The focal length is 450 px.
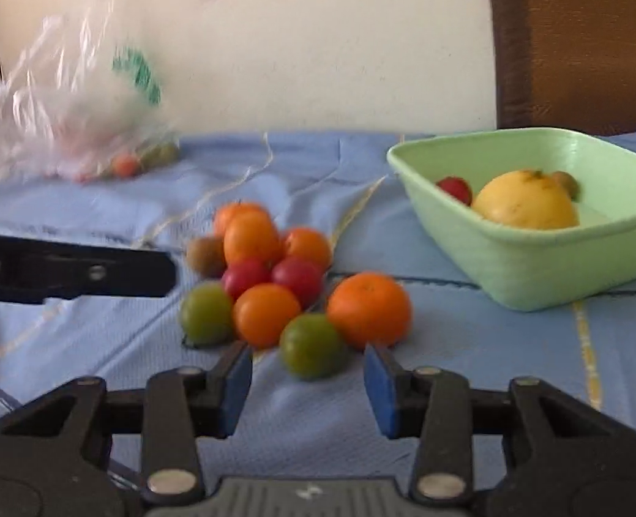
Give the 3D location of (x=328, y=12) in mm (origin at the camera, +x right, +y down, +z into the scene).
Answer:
(13, -267, 447)

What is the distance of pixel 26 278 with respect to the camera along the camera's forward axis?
0.119m

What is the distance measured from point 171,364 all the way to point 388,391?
15.0 centimetres

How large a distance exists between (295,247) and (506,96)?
0.963 feet

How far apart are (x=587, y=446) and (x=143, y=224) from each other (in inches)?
14.75

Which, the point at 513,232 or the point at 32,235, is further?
the point at 32,235

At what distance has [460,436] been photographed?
0.070 m

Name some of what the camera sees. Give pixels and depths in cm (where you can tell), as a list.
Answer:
- light green basket (592,267): 19.9 cm
- red tomato (455,188)
- yellow fruit (525,200): 21.3 cm
- clear plastic bag (78,120)

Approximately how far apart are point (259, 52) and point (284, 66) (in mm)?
37

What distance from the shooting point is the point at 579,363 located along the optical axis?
0.180 m

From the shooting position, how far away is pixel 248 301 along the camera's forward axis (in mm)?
218

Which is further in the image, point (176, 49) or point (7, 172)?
point (7, 172)

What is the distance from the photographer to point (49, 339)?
24.5 centimetres

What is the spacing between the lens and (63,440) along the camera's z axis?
62 millimetres

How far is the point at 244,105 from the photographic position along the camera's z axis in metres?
0.546

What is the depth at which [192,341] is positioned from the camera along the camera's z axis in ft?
0.732

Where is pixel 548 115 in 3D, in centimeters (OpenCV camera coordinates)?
(23.0, -14.0, 39.8)

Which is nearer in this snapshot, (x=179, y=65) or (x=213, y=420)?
(x=213, y=420)
